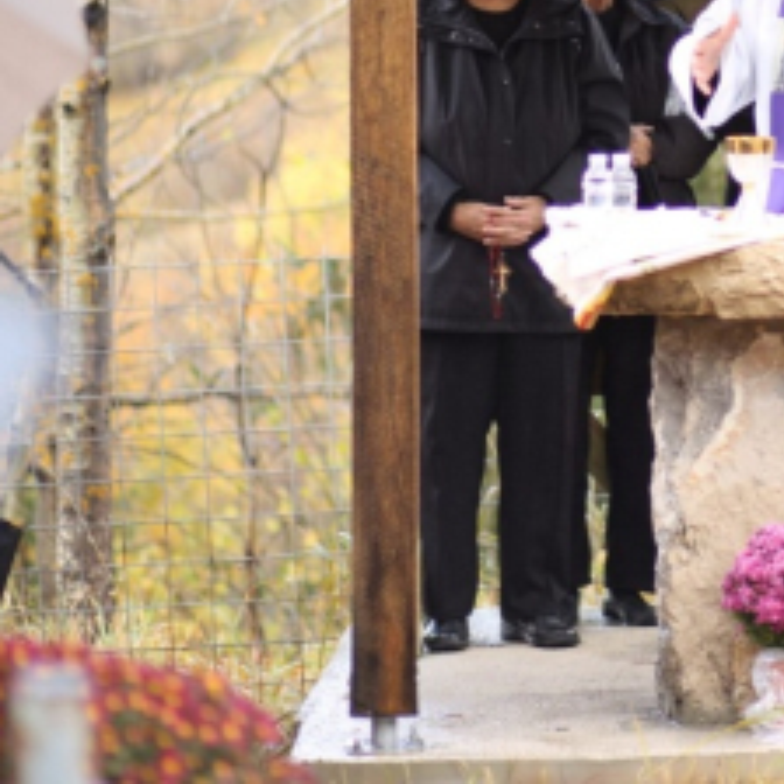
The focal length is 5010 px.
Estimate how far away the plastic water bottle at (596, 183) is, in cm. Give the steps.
Edge pixels: (597, 152), (596, 208)
Physical span ≈ 13.7 cm
Span in the image = √((597 - 596)² + (208 - 152)²) = 56 px
Depth = focal length × physical span / span in the image = 5010 × 13.7 / 56 = 1225.7 cm
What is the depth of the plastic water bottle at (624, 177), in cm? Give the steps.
Edge pixels: (624, 151), (624, 209)
Physical span ≈ 14.4 cm
Span in the image = 209 - 151 = 58 px
Depth = focal length × physical span / span in the image = 5010 × 14.4 / 58 = 1243.9 cm
